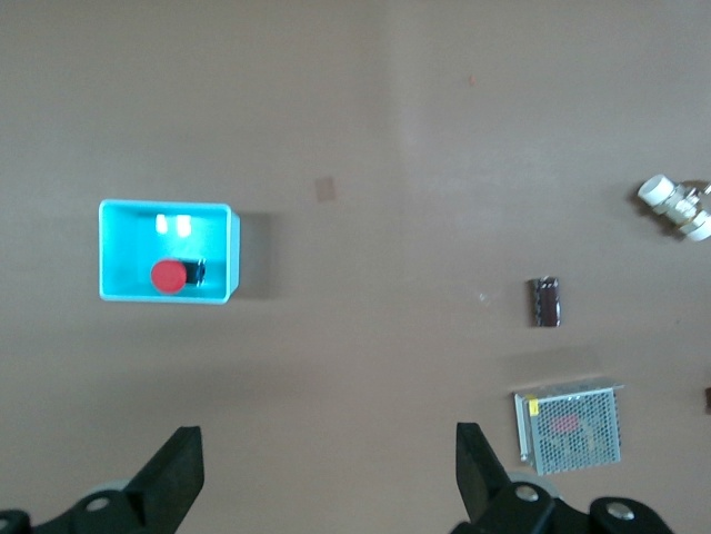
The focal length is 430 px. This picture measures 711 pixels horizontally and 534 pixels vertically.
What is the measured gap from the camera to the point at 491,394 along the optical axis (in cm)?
57.4

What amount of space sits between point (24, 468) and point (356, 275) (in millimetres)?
499

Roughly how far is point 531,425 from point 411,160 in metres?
0.368

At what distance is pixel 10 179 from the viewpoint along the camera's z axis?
529 mm

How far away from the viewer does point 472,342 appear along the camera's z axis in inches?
22.32

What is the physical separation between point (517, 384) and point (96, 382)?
0.552 metres

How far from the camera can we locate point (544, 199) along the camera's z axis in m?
0.555

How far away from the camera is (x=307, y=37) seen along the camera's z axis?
20.82 inches

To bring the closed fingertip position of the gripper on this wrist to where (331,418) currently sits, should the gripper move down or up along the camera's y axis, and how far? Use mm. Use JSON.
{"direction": "down", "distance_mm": 132}

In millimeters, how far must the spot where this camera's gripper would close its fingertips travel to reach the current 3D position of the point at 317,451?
445

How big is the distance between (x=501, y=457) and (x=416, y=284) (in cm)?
26.6

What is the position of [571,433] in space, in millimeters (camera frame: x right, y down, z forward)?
(271, 205, 544)

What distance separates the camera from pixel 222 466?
56.7 centimetres

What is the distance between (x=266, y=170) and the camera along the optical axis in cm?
53.9

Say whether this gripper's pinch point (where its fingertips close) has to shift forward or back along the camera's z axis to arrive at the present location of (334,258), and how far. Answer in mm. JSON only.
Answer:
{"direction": "forward", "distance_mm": 387}

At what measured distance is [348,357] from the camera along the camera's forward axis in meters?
0.562

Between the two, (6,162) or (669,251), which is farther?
(669,251)

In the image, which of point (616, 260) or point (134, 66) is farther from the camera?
point (616, 260)

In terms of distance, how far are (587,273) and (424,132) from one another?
28.2 cm

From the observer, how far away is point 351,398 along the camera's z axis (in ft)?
1.859

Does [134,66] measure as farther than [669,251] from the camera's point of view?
No

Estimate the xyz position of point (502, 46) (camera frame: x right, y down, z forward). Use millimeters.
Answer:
(181, -284, 538)

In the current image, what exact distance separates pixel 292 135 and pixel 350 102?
0.083 meters

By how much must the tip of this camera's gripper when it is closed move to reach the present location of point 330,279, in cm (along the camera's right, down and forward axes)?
(-2.6, -5.2, 38.9)

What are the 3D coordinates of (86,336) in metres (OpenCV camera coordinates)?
(-0.350, 0.083, 0.548)
